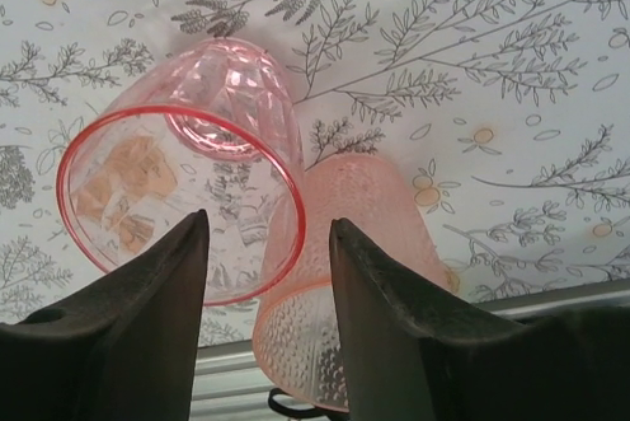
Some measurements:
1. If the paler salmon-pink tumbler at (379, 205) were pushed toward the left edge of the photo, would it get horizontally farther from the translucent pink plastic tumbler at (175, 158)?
No
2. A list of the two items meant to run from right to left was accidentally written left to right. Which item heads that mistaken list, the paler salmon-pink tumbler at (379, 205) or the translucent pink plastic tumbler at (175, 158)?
The translucent pink plastic tumbler
